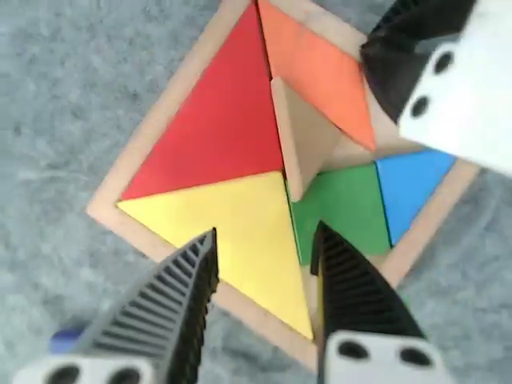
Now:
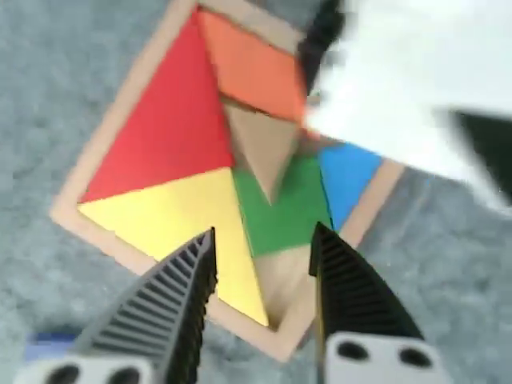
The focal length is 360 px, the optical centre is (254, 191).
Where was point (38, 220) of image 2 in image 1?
[72, 215]
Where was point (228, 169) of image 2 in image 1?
[279, 174]
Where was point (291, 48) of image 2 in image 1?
[353, 50]
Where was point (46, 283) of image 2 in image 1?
[76, 281]
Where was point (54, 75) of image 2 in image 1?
[97, 64]
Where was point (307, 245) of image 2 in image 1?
hidden
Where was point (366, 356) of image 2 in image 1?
on the gripper
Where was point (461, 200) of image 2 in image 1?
out of view
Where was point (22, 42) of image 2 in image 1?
[63, 26]
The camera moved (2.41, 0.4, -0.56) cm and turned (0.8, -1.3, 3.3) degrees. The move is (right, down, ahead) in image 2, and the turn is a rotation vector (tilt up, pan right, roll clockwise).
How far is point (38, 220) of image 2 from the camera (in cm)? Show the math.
In image 1: (72, 215)
Lens distortion: small
Without the rotation = (72, 215) rotated by (-0.8, 1.3, -3.3) degrees = (84, 230)
Shift in x = 84 - 38 = 46 px
Pixels from centre = 84 - 254 = -170 px
Depth = (focal length * move right - pixels from centre * move ahead) / shift = (360 * 2.41 - (-170) * (-0.56)) / 46 = (867.6 - 95.2) / 46 = 772.4 / 46 = 16.8 cm
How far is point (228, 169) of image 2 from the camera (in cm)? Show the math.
In image 1: (279, 174)
Lens distortion: small
Without the rotation = (279, 174) rotated by (-0.8, 1.3, -3.3) degrees = (286, 177)
Shift in x = 286 - 228 = 58 px
Pixels from centre = 286 - 254 = 32 px
Depth = (focal length * move right - pixels from centre * move ahead) / shift = (360 * 2.41 - 32 * (-0.56)) / 58 = (867.6 - (-17.92)) / 58 = 885.52 / 58 = 15.3 cm
